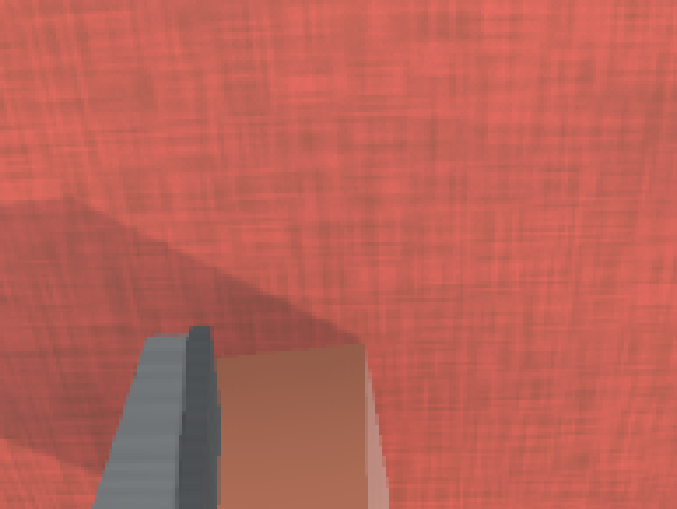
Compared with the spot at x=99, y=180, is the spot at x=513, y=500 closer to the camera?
Nope.

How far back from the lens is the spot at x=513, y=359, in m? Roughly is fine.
Approximately 0.20 meters.

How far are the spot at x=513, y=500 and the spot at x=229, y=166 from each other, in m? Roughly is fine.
Approximately 0.10 meters.

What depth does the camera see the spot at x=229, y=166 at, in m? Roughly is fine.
Approximately 0.17 meters.

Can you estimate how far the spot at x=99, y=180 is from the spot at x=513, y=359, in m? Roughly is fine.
Approximately 0.08 meters.

